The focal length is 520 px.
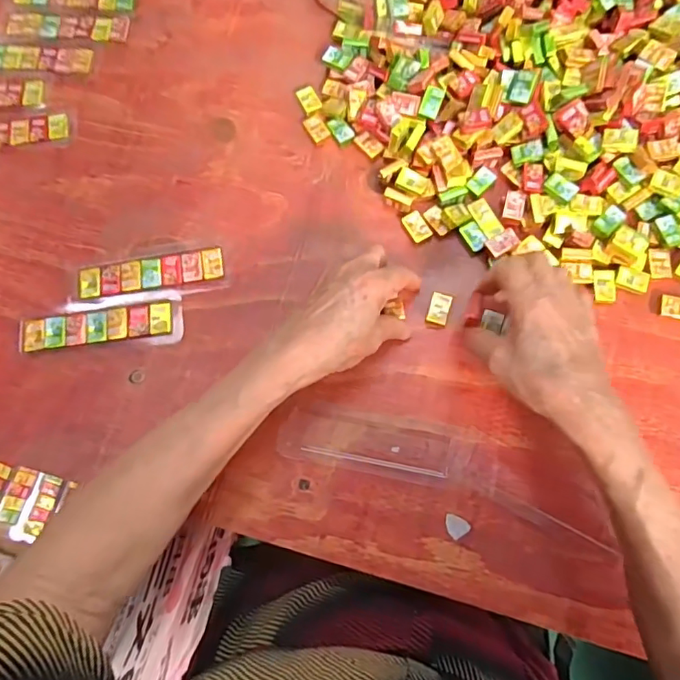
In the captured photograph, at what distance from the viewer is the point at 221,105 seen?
1.570ft

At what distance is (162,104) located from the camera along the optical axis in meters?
0.484

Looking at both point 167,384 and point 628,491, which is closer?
point 628,491

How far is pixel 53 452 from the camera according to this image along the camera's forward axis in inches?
16.21

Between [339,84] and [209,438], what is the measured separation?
339mm

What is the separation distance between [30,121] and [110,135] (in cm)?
7.4

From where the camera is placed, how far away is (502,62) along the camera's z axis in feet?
1.491

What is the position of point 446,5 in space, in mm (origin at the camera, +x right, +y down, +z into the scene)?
(99, -310, 474)

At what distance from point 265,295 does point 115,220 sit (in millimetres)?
154

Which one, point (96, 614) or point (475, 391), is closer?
point (96, 614)

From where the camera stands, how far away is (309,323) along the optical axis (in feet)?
1.145

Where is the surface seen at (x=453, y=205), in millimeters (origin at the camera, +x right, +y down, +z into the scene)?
(96, -114, 435)

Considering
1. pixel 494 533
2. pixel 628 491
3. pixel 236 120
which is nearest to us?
pixel 628 491

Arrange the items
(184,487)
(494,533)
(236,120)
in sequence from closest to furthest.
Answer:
(184,487), (494,533), (236,120)

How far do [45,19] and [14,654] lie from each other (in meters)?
0.546

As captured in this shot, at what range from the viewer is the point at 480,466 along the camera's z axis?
396mm

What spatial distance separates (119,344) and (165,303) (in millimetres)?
50

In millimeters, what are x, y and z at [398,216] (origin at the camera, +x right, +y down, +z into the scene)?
(50, -107, 443)

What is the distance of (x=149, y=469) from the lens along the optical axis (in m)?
0.318

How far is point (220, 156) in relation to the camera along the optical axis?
46.8 centimetres

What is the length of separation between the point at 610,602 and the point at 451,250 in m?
0.288

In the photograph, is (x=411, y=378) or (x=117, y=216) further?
(x=117, y=216)

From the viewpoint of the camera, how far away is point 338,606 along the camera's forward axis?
406 mm
